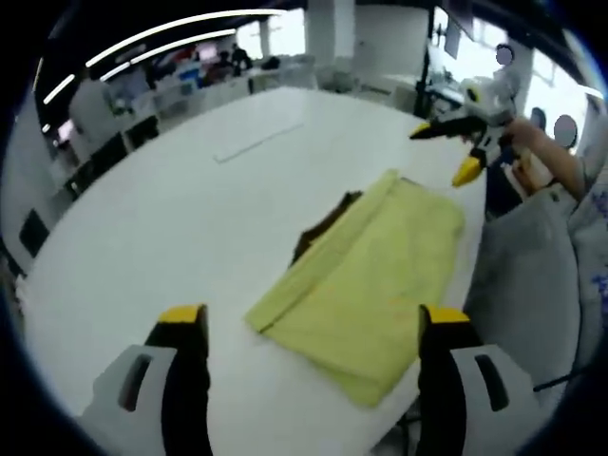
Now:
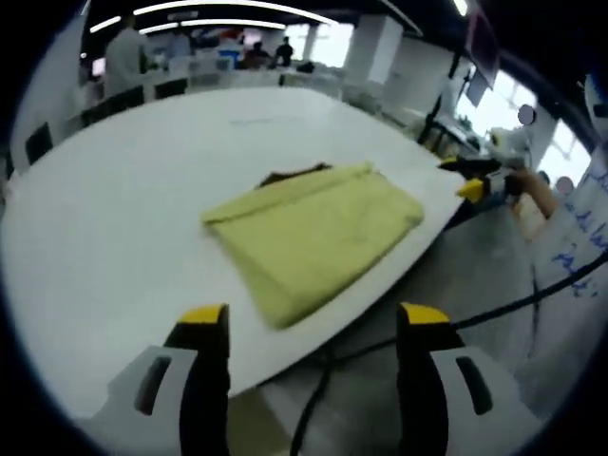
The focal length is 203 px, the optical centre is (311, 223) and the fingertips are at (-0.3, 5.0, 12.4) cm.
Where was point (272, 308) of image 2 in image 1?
[364, 397]
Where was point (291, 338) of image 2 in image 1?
[380, 413]
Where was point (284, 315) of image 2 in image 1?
[376, 400]
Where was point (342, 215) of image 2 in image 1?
[392, 259]
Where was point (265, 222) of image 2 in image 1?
[318, 304]
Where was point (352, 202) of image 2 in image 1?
[397, 235]
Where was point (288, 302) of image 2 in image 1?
[377, 389]
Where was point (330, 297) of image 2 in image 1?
[407, 366]
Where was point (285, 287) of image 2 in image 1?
[368, 376]
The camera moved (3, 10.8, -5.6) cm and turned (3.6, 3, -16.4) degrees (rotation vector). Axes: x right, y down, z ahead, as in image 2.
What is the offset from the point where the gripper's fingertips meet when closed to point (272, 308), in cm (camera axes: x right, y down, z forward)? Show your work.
Same point in image 1: (364, 397)
Lens distortion: too large to triangulate
Depth ≈ 19.2 cm
Right of the camera ≈ -4.0 cm
Down from the camera ≈ 8.7 cm
From the fingertips = (right, down, depth) − fingertips = (-4.0, 8.7, 19.2) − (-0.3, 5.0, 12.4) = (-3.7, 3.7, 6.8) cm
Between the fingers? no
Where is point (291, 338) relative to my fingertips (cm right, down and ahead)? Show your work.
Same point in image 1: (380, 413)
Lens distortion: too large to triangulate
Depth ≈ 18.0 cm
Right of the camera ≈ -2.0 cm
Down from the camera ≈ 11.6 cm
From the fingertips = (right, down, depth) − fingertips = (-2.0, 11.6, 18.0) − (-0.3, 5.0, 12.4) = (-1.7, 6.6, 5.6) cm
Between the fingers? no
